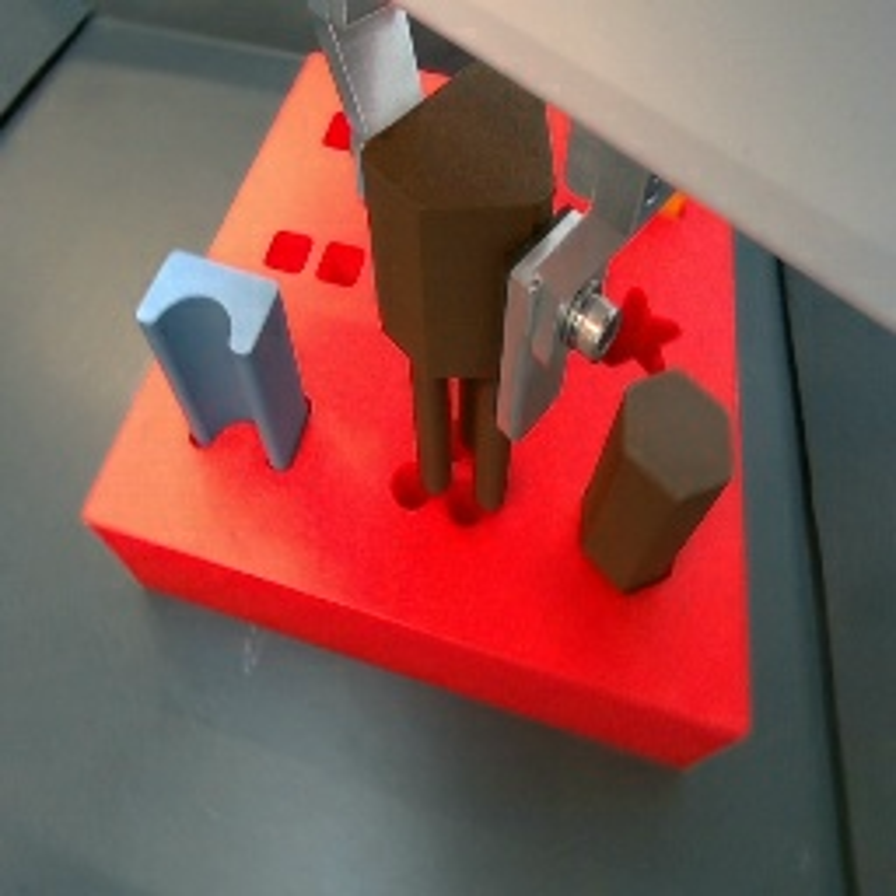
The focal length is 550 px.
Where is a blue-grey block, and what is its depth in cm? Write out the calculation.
Position in the image: (218, 334)
Edges: (174, 387), (284, 333)
Span in pixels = √((284 − 174)² + (387 − 333)²) = 123 px
True span ≈ 4.2 cm
Distance = focal length × true span / span in pixels = 550 × 4.2 / 123 = 18.8 cm
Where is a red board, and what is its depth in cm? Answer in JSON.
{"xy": [505, 607], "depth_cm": 18.2}
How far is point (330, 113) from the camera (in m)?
0.283
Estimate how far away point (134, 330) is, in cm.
28.8
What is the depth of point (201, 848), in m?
0.195
